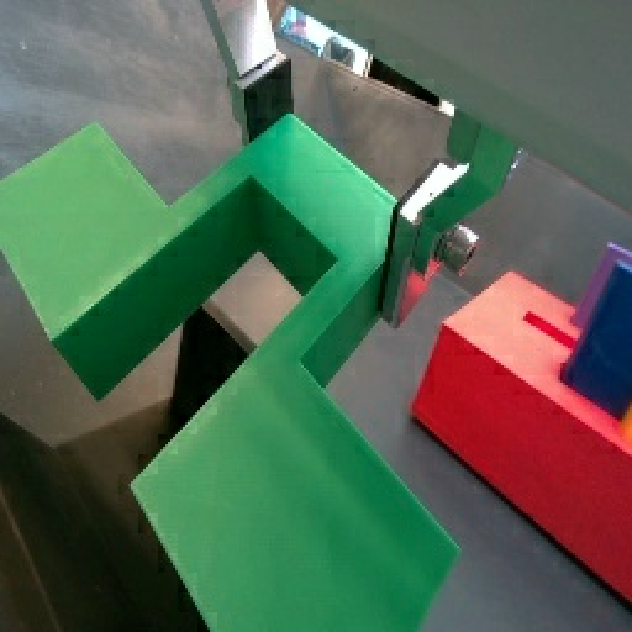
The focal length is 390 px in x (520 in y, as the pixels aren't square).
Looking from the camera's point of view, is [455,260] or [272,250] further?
[272,250]

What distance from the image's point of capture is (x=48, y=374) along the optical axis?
174mm

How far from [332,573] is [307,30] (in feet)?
7.58

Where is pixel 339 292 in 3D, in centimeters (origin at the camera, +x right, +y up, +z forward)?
(0.9, 0.5, 11.4)

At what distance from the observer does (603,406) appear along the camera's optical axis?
0.21 m

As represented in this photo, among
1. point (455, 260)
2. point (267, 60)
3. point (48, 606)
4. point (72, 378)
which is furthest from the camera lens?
point (72, 378)

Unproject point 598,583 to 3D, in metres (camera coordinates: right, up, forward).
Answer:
(0.148, -0.103, 0.195)

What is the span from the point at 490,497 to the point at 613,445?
0.06 metres

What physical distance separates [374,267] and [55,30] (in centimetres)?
30.3

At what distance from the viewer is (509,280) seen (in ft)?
1.23

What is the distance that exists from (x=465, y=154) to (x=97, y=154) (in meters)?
0.12

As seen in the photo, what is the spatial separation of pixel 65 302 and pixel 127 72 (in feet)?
0.89

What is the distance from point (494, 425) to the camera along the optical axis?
8.44 inches

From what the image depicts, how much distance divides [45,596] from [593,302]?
37.9 cm

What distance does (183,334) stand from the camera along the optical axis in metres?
0.16

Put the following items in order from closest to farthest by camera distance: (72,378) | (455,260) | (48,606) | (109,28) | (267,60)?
(48,606)
(455,260)
(267,60)
(72,378)
(109,28)

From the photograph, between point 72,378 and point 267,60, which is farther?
point 72,378

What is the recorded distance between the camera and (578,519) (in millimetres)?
196

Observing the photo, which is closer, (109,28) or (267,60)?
(267,60)

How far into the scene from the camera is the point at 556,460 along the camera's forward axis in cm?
19.8

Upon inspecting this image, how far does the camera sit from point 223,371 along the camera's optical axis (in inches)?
6.02

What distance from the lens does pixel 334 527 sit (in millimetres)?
83

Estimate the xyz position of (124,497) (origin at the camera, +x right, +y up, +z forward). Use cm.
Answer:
(-6.5, -4.8, 13.5)
